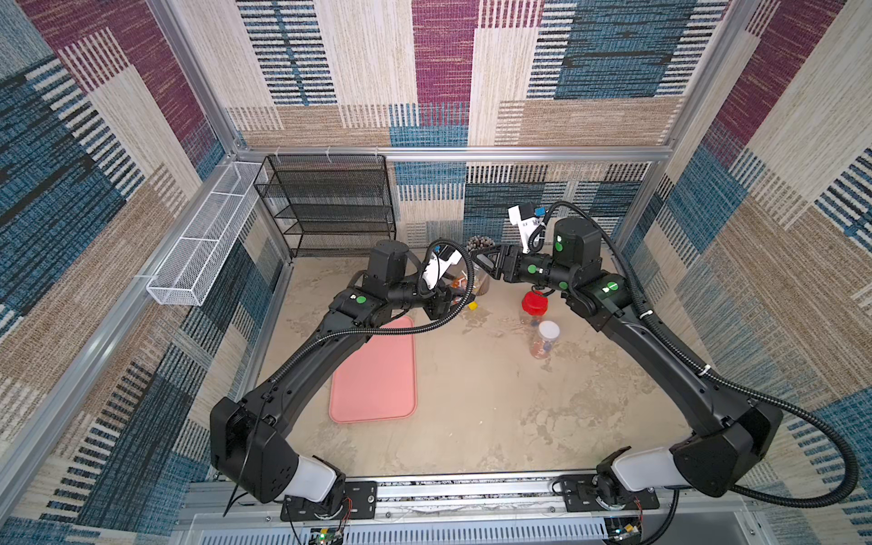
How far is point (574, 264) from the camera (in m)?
0.538
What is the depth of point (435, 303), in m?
0.639
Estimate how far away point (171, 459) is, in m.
0.729
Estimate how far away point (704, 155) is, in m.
0.856
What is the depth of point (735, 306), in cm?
77.7
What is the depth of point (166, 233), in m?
0.724
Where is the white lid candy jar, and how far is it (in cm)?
(542, 349), 93.8 cm
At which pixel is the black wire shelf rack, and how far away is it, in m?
(320, 204), 1.115 m
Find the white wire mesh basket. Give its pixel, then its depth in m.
(186, 278), 0.713 m
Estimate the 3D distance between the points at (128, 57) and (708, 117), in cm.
125.1
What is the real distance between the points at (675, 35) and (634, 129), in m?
0.217
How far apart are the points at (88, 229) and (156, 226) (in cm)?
14.2
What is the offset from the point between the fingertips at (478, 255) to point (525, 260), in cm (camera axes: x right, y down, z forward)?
7.6, 1.6, -7.9
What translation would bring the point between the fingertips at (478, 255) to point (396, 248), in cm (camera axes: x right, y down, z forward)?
-15.0, -0.3, -10.1
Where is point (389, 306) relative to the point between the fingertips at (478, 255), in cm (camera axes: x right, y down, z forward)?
-16.0, 9.6, -11.2
